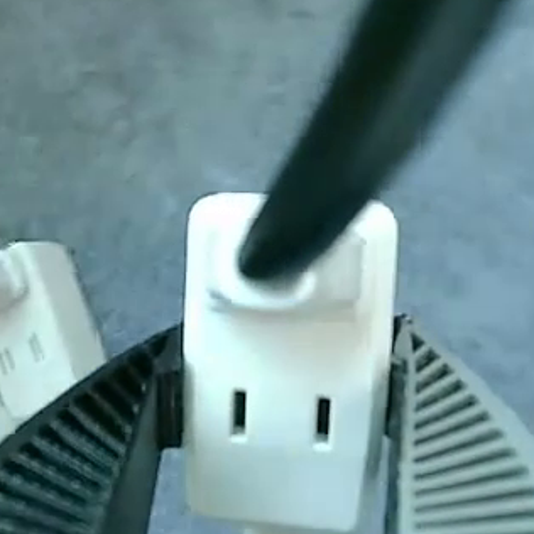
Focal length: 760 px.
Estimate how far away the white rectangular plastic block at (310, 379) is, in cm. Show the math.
Real span ≈ 3.1 cm
Edge pixels: (187, 373), (386, 384)
Span in the image = √((386 - 187)² + (384 - 373)²) = 199 px
Distance from the camera = focal length × real span / span in the image = 760 × 3.1 / 199 = 11.8 cm
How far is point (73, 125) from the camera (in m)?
0.244
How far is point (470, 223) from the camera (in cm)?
18.9
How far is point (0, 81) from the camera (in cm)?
25.9
